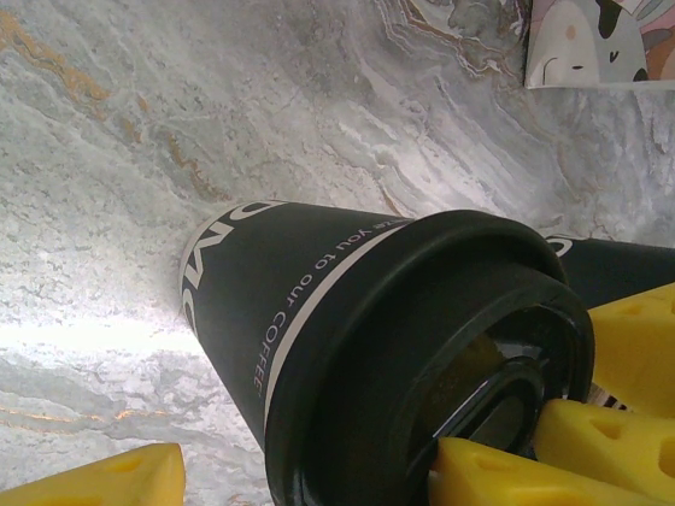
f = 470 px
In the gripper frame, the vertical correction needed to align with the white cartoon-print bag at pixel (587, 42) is 8.1 centimeters up.
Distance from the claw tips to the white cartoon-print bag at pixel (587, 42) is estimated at 22.8 centimeters.
